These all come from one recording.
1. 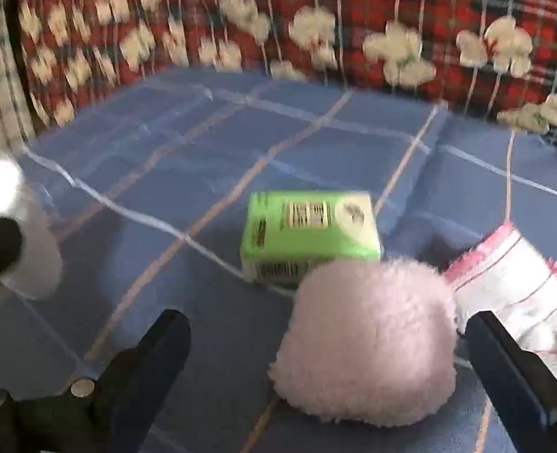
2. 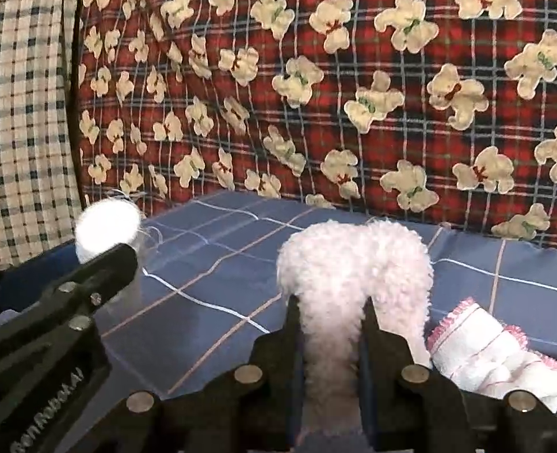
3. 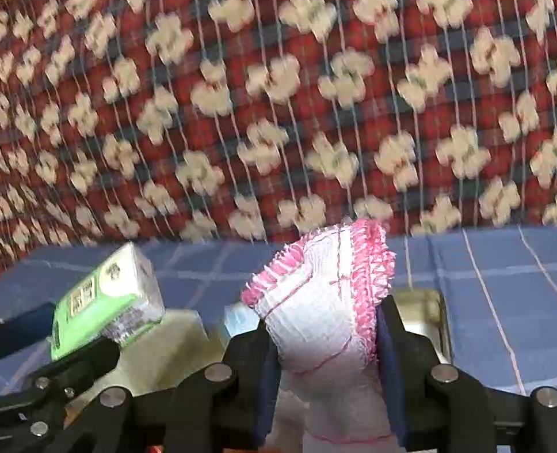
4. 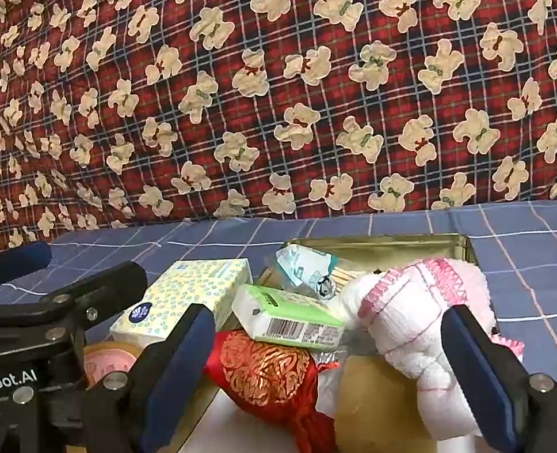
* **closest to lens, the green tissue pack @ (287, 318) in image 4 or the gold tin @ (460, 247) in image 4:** the green tissue pack
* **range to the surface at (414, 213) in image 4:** 0.532 metres
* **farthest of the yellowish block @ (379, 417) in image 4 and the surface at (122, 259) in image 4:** the surface at (122, 259) in image 4
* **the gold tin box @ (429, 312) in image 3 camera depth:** 0.298 metres
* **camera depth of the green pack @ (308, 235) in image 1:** 0.171 metres
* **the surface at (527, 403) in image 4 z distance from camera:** 0.060 metres
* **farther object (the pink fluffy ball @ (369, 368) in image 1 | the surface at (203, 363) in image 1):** the surface at (203, 363) in image 1
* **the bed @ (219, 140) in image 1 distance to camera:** 0.292 metres
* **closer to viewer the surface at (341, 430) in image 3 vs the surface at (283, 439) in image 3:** the surface at (341, 430) in image 3
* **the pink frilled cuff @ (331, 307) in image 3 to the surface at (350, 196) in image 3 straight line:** 0.421 metres
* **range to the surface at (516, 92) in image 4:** 0.418 metres
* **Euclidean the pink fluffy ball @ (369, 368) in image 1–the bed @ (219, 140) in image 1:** 0.233 metres
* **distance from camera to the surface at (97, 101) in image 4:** 0.587 metres
